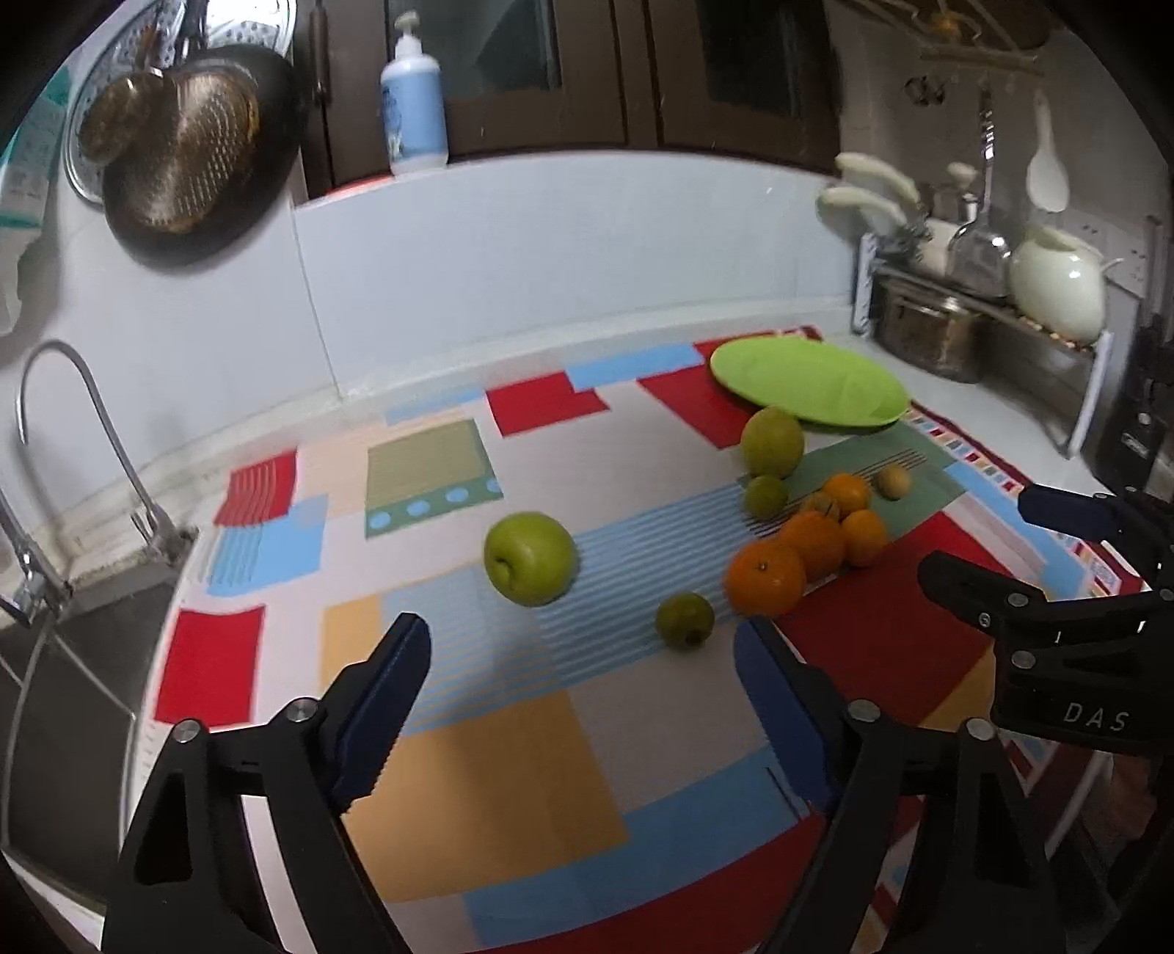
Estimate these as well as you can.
[request] Suppose the left side of the image were blacked out. Would the larger yellow-green fruit located at <771, 442> be hidden?
[reply] No
[request] Pulled directly away from the camera, would the larger yellow-green fruit located at <771, 442> lead the way ahead of the small green fruit located at <684, 621>?
[reply] Yes
[request] Suppose the larger yellow-green fruit located at <771, 442> and the green apple switched positions. On which side of the green apple would the larger yellow-green fruit located at <771, 442> then be, right or left?
[reply] Left
